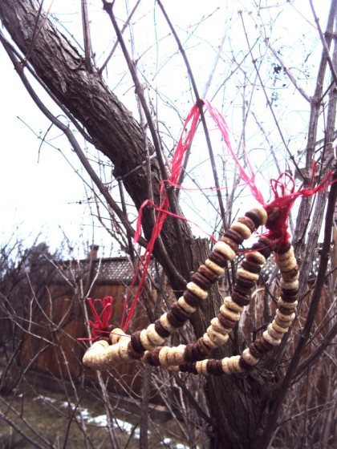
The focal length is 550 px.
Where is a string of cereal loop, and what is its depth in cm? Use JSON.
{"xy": [219, 323], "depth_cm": 37.4}
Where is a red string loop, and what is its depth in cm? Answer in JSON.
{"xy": [100, 317], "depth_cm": 44.8}
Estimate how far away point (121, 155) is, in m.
0.53
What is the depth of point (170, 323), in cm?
36.8
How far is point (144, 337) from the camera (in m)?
0.37
